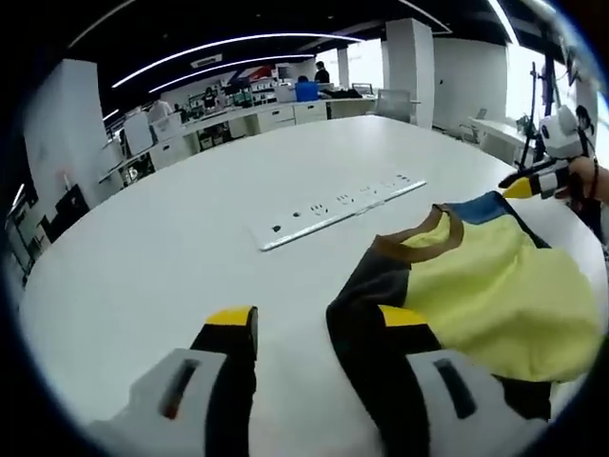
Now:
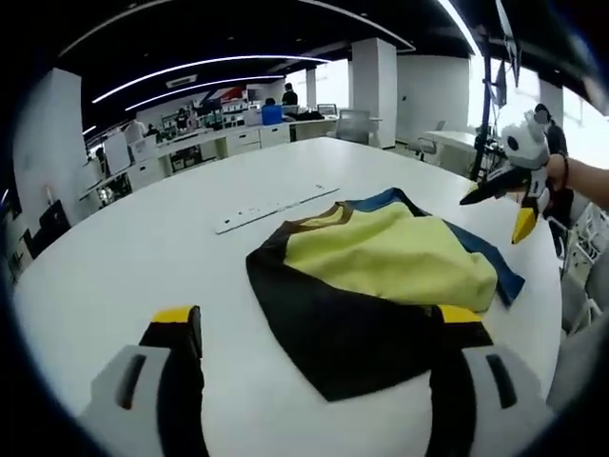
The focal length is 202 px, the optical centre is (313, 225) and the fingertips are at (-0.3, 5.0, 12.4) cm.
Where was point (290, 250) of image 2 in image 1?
[412, 301]
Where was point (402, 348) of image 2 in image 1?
out of view
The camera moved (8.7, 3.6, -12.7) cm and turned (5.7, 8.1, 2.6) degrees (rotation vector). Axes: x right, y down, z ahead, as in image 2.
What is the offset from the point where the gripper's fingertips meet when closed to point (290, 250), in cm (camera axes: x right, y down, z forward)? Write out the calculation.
In image 1: (412, 301)
Lens distortion: too large to triangulate
Depth by eye ≈ 26.3 cm
Right of the camera = (x − centre x) × depth / focal length = (290 − 313) × 26.3 / 202 = -3.0 cm
Down from the camera = (y − centre y) × depth / focal length = (250 − 225) × 26.3 / 202 = 3.3 cm
From the fingertips = (right, down, depth) − fingertips = (-3.0, 3.3, 26.3) − (-0.3, 5.0, 12.4) = (-2.7, -1.7, 13.9) cm
Between the fingers? no
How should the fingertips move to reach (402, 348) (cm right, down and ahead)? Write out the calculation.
In image 1: out of view, so can't triangulate
Depth by eye ≈ 14.8 cm
Right of the camera ≈ 8.3 cm
Down from the camera ≈ 11.5 cm
From the fingertips = (right, down, depth) − fingertips = (8.3, 11.5, 14.8) − (-0.3, 5.0, 12.4) = (8.6, 6.5, 2.4) cm
Between the fingers? no
